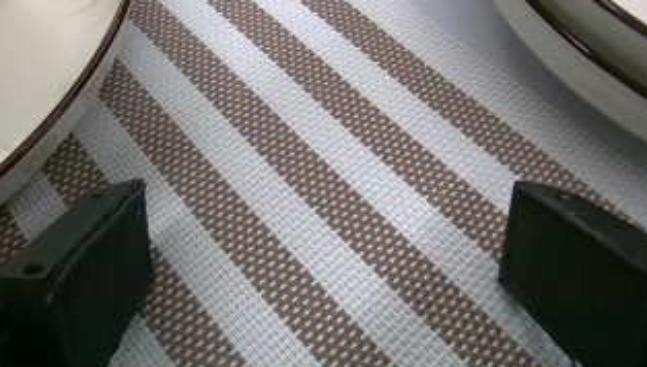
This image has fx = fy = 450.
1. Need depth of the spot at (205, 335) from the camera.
I'd estimate 3.7 in.
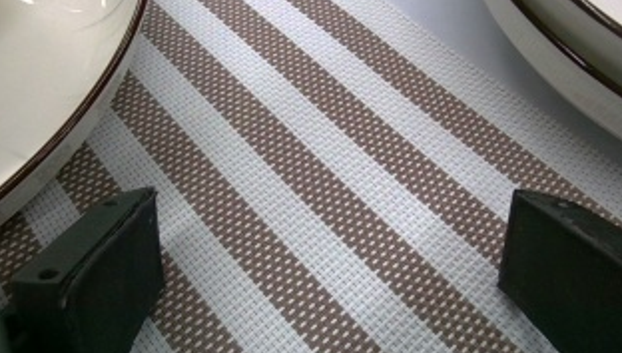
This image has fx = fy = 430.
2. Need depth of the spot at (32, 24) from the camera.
I'd estimate 5.1 in.
